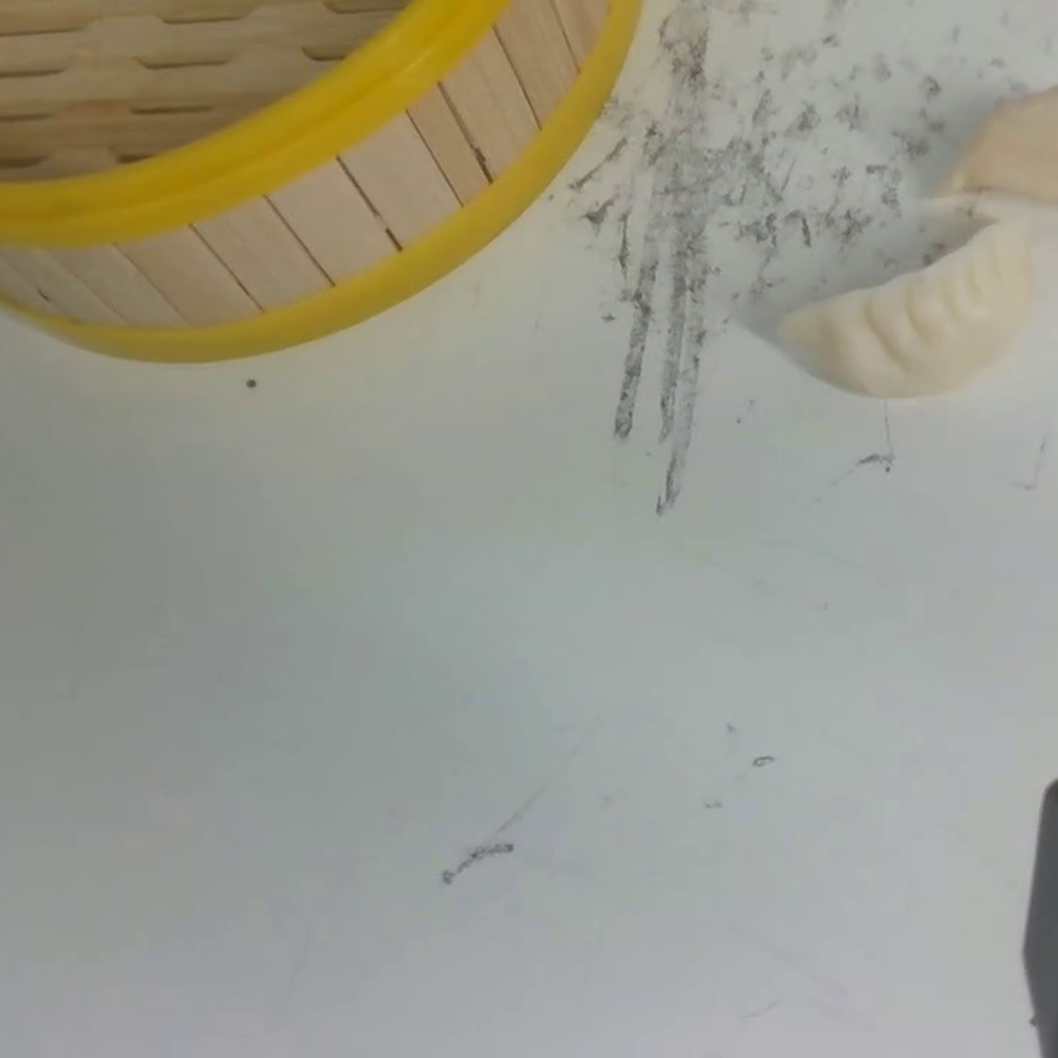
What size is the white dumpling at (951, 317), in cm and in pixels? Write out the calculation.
Real span ≈ 4.8 cm
Edge pixels: (820, 374), (1032, 282)
Span in the image = sqrt((1032 - 820)^2 + (374 - 282)^2) = 231 px
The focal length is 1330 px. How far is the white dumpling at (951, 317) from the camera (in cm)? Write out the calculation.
Distance from the camera = focal length * real span / span in the image = 1330 * 4.8 / 231 = 27.6 cm
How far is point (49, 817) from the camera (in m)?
0.316
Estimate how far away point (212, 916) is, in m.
0.295
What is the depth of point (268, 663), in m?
0.316
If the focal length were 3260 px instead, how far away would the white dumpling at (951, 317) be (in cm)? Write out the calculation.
Distance from the camera = focal length * real span / span in the image = 3260 * 4.8 / 231 = 67.7 cm
